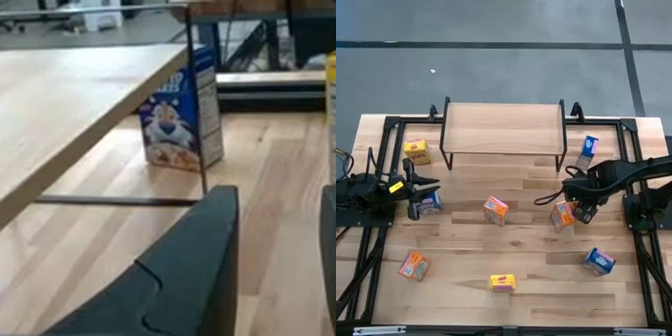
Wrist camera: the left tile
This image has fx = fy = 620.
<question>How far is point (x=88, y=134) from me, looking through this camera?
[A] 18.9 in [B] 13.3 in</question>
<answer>[B]</answer>
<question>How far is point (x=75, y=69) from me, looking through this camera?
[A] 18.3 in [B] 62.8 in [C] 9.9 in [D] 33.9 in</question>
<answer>[A]</answer>
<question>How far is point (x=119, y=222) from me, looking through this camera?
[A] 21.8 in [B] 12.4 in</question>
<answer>[A]</answer>
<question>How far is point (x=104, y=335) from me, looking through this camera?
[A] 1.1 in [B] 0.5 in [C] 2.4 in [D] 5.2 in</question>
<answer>[C]</answer>
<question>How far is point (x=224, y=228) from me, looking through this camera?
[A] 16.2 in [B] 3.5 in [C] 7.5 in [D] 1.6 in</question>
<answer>[B]</answer>
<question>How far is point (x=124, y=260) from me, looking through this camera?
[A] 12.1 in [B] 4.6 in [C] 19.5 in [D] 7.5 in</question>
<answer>[C]</answer>
